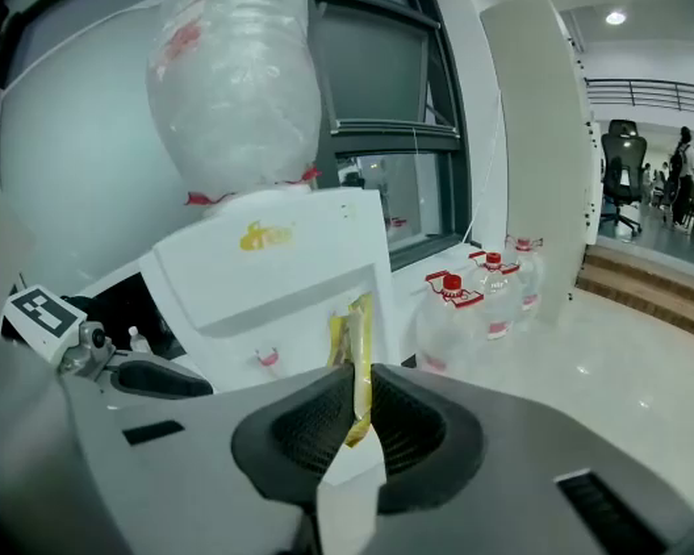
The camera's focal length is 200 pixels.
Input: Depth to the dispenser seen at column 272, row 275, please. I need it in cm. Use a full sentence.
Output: In this image, the depth of the dispenser seen at column 272, row 275 is roughly 22.8 cm.
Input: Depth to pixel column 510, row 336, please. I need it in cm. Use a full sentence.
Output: In this image, the depth of pixel column 510, row 336 is roughly 86.5 cm.
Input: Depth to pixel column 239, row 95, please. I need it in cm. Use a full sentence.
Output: In this image, the depth of pixel column 239, row 95 is roughly 14.8 cm.
